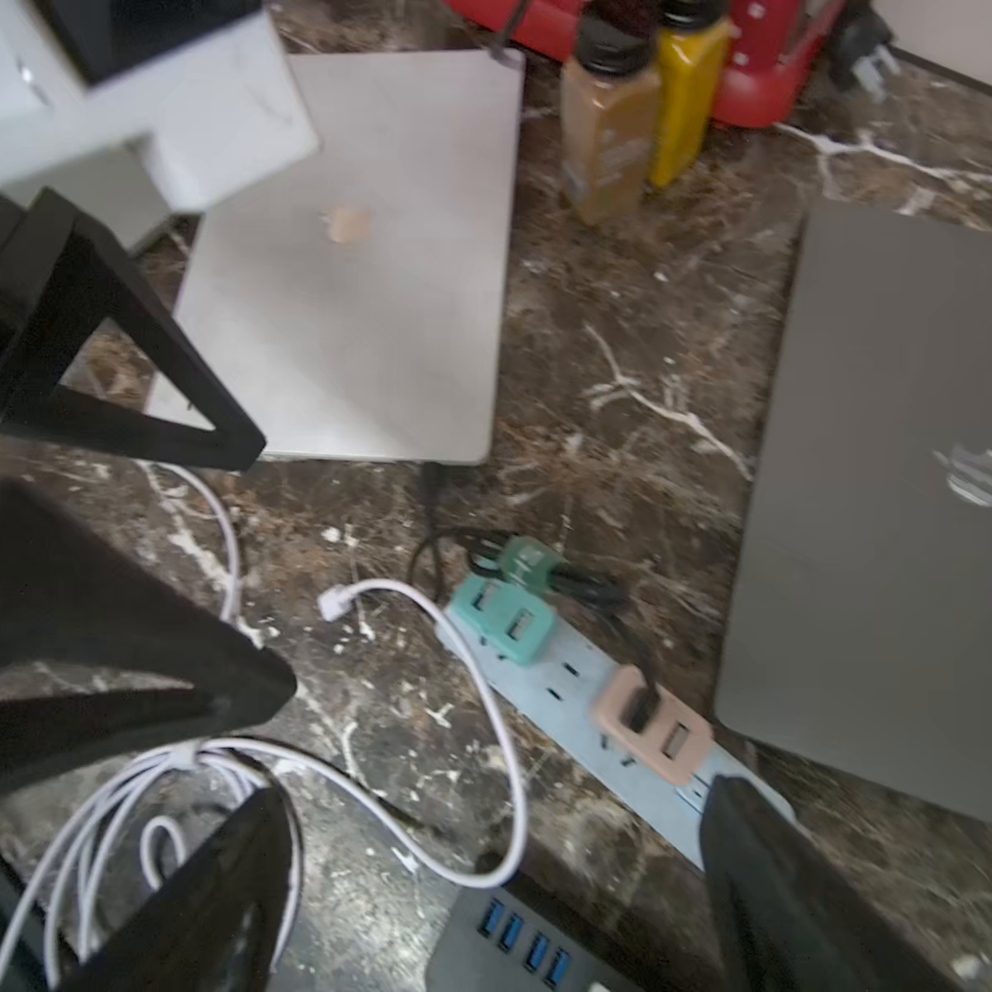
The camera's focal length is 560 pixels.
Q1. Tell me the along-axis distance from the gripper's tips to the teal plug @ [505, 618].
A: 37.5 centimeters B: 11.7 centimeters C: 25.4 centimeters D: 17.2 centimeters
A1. B

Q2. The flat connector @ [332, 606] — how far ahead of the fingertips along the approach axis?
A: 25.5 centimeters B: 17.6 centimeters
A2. B

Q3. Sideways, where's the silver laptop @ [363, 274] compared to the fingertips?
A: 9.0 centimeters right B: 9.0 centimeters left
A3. B

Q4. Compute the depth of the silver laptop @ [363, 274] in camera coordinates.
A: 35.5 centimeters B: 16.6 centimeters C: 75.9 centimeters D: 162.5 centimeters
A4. A

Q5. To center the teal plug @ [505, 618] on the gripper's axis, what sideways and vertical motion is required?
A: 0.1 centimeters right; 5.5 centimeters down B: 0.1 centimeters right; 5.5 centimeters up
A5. A

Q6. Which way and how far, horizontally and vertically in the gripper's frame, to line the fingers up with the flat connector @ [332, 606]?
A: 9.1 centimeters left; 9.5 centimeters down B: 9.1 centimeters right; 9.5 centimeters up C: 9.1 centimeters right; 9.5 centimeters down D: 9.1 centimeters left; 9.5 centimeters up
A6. A

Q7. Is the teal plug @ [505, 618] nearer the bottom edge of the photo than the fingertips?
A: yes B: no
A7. B

